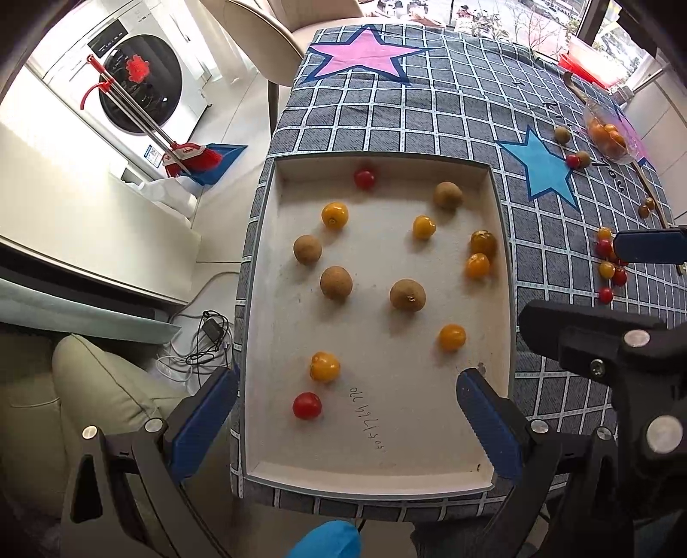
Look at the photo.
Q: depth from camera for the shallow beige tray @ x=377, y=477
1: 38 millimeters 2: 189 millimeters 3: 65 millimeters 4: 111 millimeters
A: 2
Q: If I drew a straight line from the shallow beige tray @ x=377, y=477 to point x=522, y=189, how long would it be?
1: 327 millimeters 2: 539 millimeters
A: 1
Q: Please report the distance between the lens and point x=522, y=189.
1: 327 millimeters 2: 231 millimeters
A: 2
